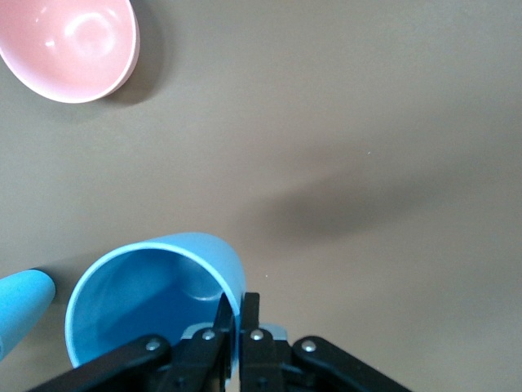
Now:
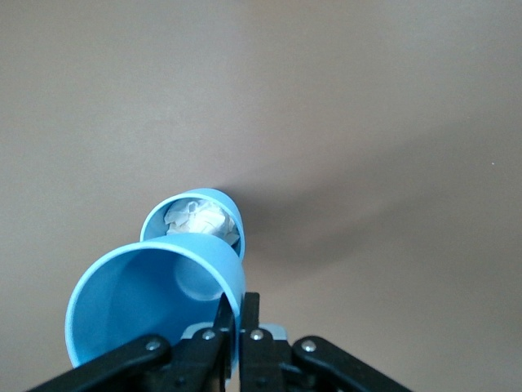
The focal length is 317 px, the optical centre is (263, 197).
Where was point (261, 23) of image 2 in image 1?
[75, 147]
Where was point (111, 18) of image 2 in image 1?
out of view
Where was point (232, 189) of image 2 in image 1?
[53, 271]
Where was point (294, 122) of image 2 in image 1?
[103, 227]
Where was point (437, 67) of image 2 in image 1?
[222, 199]
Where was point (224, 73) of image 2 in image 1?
[45, 182]
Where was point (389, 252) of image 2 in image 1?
hidden
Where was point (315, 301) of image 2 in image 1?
hidden
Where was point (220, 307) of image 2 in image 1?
on the gripper
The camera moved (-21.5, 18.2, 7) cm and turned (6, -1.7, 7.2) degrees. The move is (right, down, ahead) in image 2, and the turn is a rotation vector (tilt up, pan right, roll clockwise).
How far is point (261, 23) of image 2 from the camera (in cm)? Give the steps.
In image 1: (75, 147)
Lens distortion: small
With the camera's turn undone = (75, 147) rotated by (-6, 1.7, -7.2) degrees = (86, 204)
Parallax in y = 204 - 23 = 181 px
Pixels from centre = 204 - 197 = 7 px
Depth = (focal length × move down - pixels from centre × move ahead) / parallax = (317 × 18.2 - 7 × 7) / 181 = (5769.4 - 49) / 181 = 5720.4 / 181 = 31.6 cm
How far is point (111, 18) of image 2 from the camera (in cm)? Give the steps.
In image 1: out of view, so can't triangulate
Depth by eye ≈ 31.4 cm
